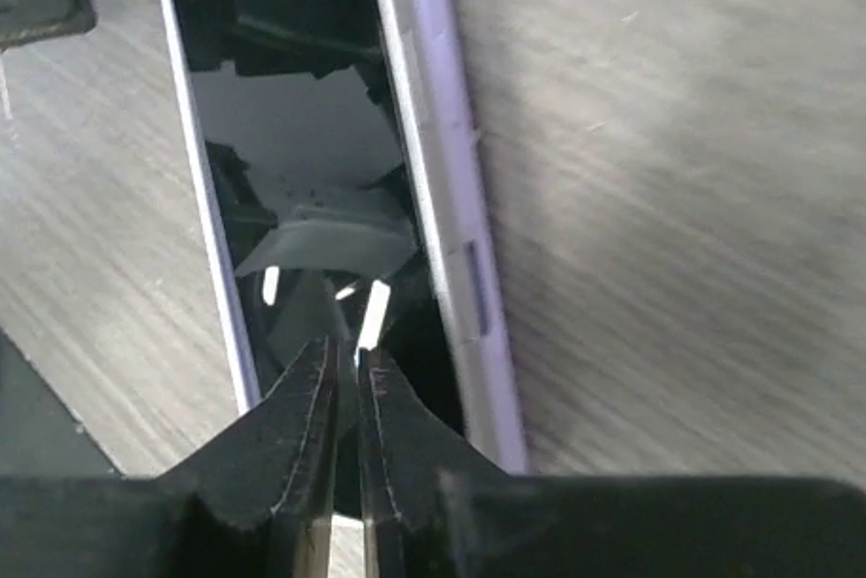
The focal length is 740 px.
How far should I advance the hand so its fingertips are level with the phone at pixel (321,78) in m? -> 0.050
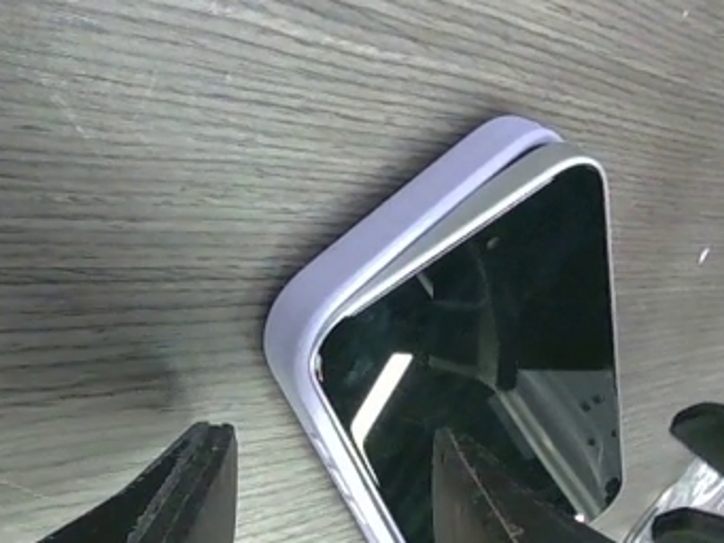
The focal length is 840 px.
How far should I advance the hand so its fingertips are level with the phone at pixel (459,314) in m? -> 0.029
